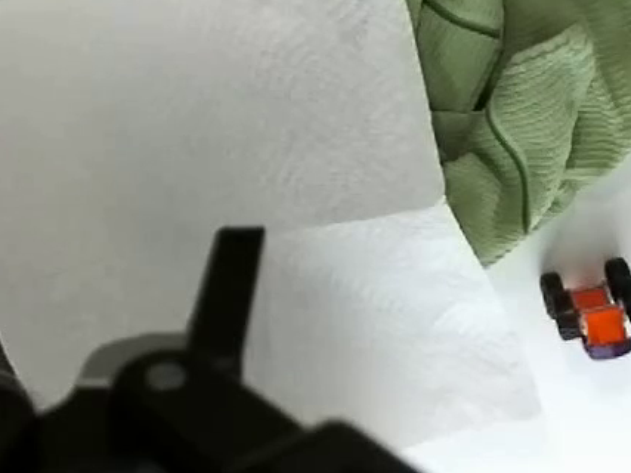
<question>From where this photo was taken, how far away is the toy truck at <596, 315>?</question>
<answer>It's roughly 58.6 centimeters from the lens.</answer>
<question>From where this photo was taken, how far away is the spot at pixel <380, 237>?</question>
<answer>56.0 centimeters.</answer>
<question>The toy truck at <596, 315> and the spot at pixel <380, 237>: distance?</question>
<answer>Best guess: 12.8 centimeters.</answer>
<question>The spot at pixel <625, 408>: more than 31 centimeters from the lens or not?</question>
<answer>Yes.</answer>
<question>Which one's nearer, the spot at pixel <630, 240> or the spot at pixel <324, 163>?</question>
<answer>The spot at pixel <324, 163> is in front.</answer>
